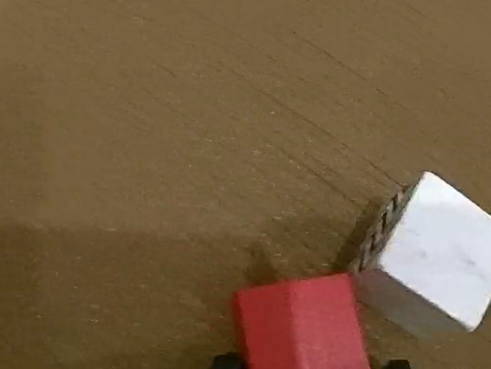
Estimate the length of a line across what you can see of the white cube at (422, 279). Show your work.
Actual size ~ 3.8 cm
Endpoints: (393, 322), (475, 203)
Apparent size = sqrt((475 - 393)**2 + (322 - 203)**2) = 145 px
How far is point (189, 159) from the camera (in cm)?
13.5
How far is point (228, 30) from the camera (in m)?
0.15
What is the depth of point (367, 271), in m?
0.12
